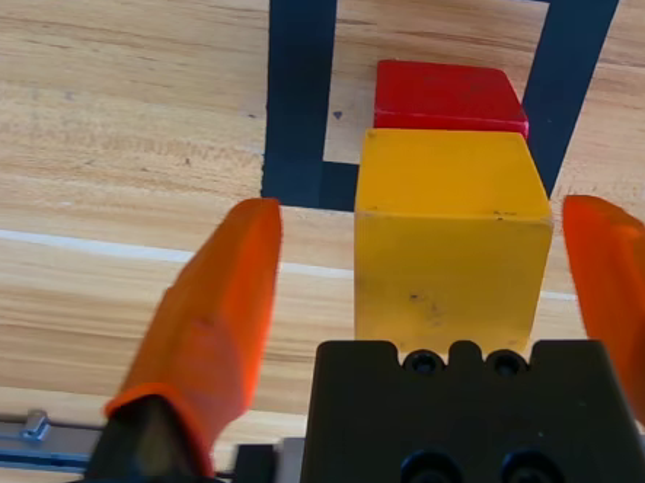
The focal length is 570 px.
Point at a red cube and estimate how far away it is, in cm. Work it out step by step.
Position in the image: (447, 98)
Edge pixels: (377, 93), (520, 104)
Size in pixels = sqrt((520 - 377)^2 + (104 - 93)^2) = 143 px
Actual size ≈ 3.9 cm
Distance = focal length * actual size / size in pixels = 570 * 3.9 / 143 = 15.5 cm
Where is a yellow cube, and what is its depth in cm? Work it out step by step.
Position in the image: (450, 239)
Edge pixels: (355, 241), (549, 241)
Size in pixels = 549 - 355 = 194 px
Actual size ≈ 4.0 cm
Distance = focal length * actual size / size in pixels = 570 * 4.0 / 194 = 11.8 cm
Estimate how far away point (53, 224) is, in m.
0.210
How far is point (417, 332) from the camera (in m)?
0.129
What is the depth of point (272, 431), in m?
0.275
